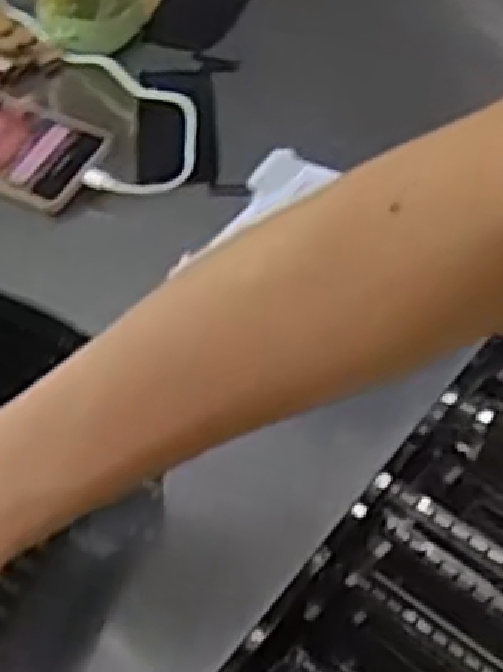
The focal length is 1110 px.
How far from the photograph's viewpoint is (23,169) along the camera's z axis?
2.485 feet

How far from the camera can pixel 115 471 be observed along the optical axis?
0.345 metres

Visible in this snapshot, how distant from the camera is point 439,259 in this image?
1.001ft

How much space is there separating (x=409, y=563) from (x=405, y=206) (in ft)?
1.637

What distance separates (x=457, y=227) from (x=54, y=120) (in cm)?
54.5

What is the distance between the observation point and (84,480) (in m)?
0.345

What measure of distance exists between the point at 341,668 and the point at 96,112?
47.9 centimetres

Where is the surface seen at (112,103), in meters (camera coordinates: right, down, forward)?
(-0.113, -0.190, 0.901)

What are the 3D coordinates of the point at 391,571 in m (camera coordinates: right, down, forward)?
(0.095, 0.161, 0.775)

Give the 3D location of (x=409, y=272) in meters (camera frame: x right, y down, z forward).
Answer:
(0.043, -0.017, 0.309)

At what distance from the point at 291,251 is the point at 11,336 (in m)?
0.211

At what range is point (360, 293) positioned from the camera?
0.316 meters

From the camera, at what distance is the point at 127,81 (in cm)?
85.2

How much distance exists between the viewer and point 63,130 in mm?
792

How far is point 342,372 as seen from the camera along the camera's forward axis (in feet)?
1.087

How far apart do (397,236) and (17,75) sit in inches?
25.50

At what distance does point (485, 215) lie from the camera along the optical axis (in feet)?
0.979
